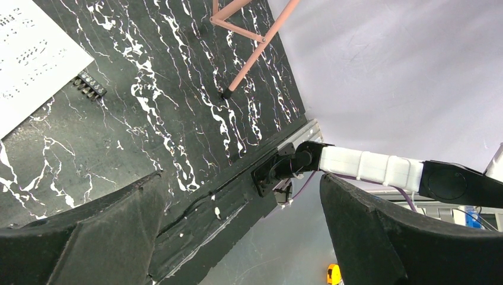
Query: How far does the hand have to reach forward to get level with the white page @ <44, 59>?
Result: Estimated 8.0in.
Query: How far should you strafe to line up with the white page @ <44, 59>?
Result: Close to 9.8in to the left.
